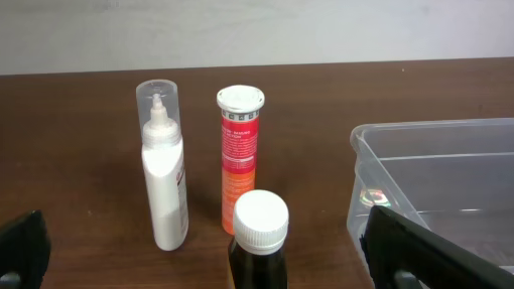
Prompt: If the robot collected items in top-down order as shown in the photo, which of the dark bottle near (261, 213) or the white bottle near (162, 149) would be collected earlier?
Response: The white bottle

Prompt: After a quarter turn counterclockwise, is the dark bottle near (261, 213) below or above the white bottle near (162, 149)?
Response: Above

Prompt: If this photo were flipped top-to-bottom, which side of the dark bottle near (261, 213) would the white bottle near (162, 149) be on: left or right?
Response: Left

